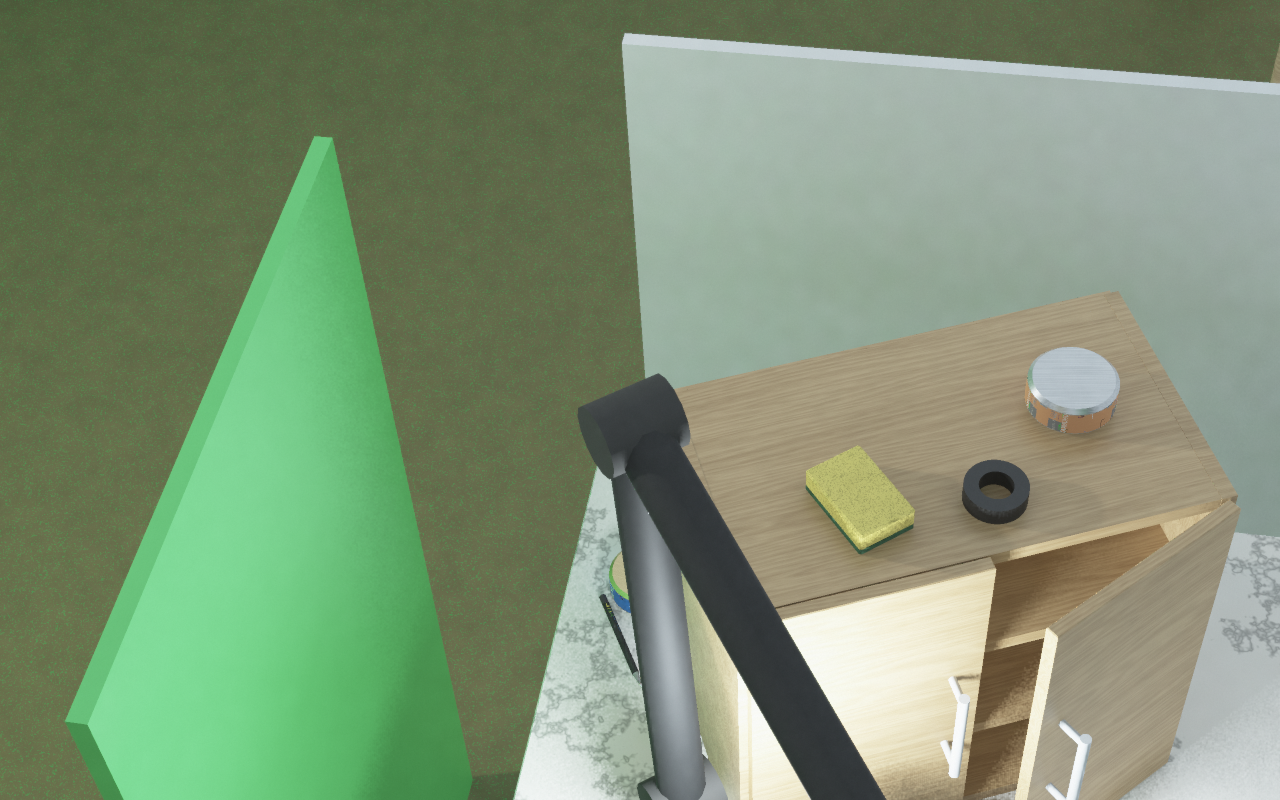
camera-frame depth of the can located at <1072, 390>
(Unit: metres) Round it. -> 1.8
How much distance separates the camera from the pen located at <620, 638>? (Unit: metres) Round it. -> 2.3
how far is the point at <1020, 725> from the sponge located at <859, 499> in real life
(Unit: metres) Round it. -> 0.5
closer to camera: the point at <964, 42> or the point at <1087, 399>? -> point at <1087, 399>
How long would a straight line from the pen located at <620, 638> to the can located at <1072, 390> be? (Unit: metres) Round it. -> 0.7
